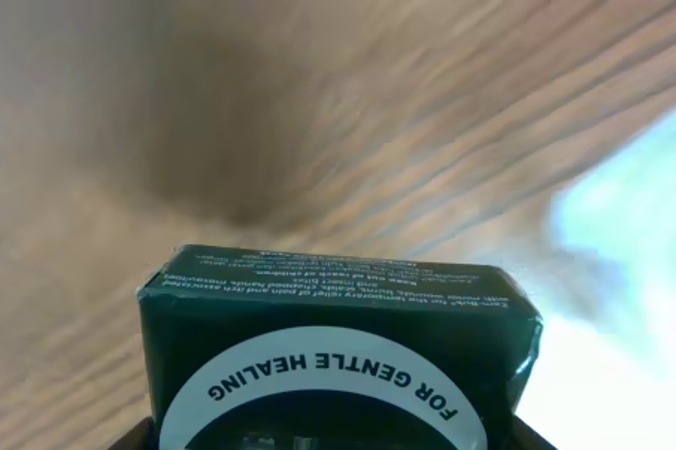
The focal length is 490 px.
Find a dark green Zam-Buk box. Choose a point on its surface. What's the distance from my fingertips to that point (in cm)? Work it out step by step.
Where the fingertips would meet: pixel (310, 441), depth: about 9.5 cm
Dark green Zam-Buk box: pixel (339, 365), depth: about 7.2 cm
Forward = object depth - fingertip depth = 7.2 - 9.5 = -2.3 cm
Right of the fingertips: about 0.5 cm
Down from the fingertips: about -1.9 cm
Total distance = sqrt(forward^2 + right^2 + down^2) = sqrt((-2.3)^2 + 0.5^2 + (-1.9)^2) = 3.0 cm
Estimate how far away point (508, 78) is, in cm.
19.3
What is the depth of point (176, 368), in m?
0.074
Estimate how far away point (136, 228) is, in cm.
22.3
